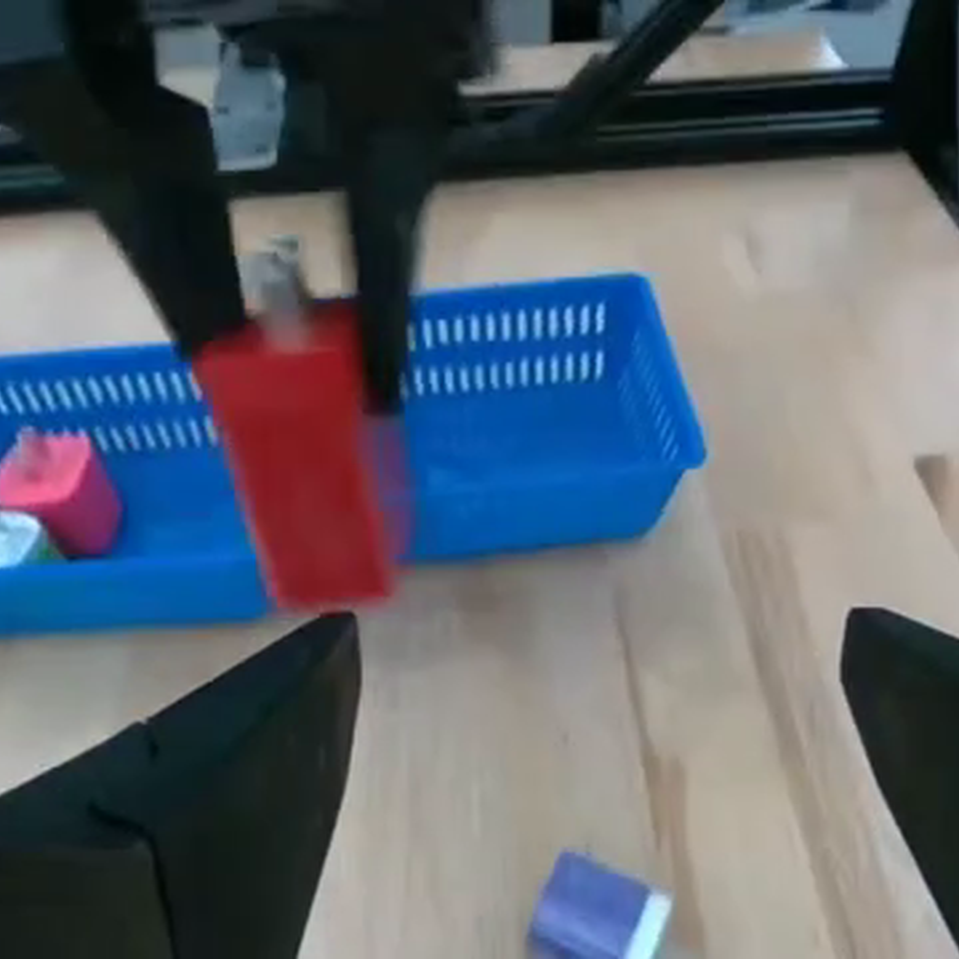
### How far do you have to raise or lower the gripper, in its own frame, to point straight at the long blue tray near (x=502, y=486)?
down: 4.7 cm

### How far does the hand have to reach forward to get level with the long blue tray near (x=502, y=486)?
18.7 cm

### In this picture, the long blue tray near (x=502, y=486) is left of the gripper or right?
left

